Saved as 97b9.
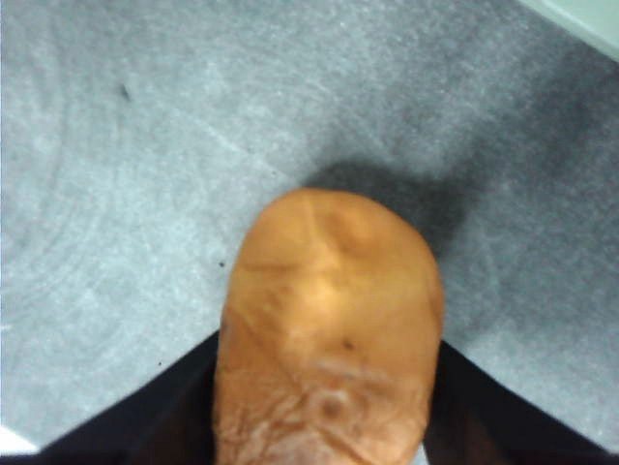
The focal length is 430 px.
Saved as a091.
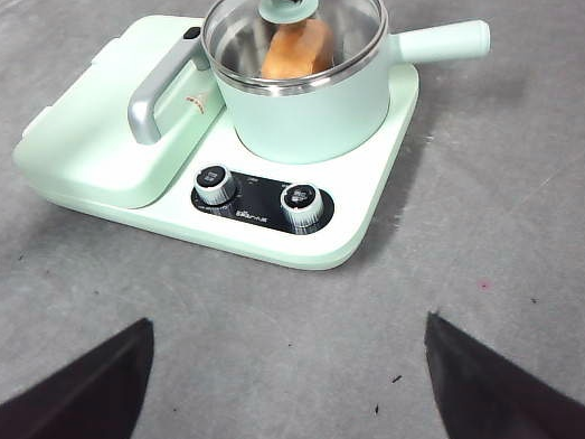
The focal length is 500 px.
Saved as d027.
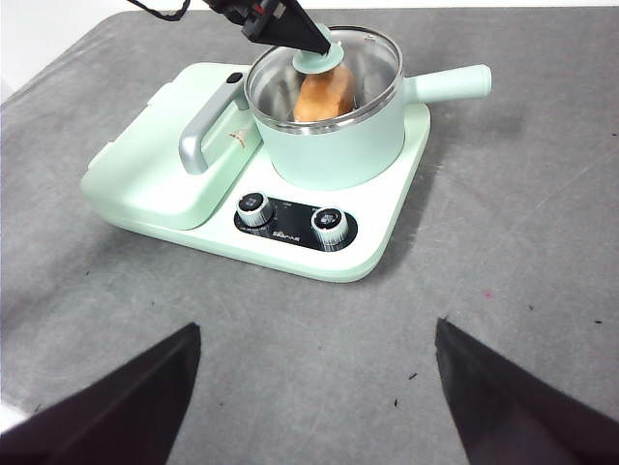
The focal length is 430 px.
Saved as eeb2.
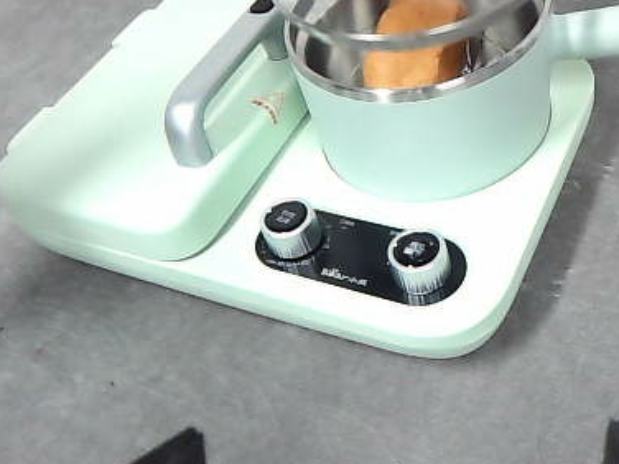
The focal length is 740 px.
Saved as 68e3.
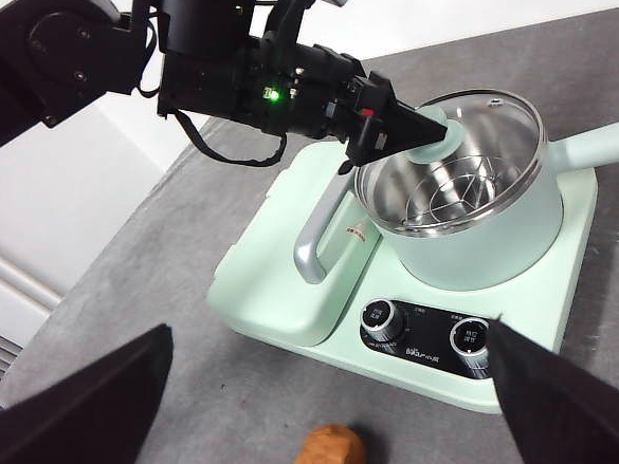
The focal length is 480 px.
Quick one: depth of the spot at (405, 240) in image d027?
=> About 46.3 cm.
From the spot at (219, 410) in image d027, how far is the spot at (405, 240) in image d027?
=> About 24.6 cm.
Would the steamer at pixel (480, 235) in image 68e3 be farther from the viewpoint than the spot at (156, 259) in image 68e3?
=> No.
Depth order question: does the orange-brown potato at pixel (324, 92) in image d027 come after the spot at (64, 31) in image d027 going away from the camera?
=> No.
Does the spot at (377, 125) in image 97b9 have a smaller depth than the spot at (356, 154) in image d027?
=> Yes.
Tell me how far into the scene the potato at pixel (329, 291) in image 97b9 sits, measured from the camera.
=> About 8.3 cm.
